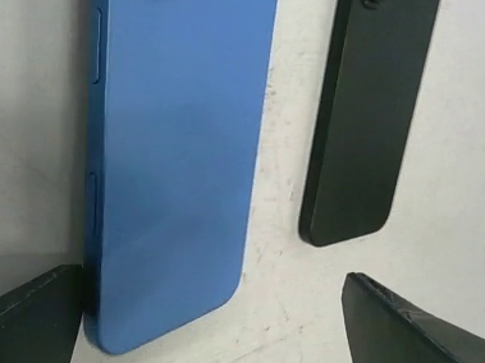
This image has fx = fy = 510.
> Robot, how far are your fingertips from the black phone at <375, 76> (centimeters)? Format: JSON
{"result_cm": 12.9}
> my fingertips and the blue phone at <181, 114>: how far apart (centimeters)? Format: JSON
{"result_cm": 4.9}
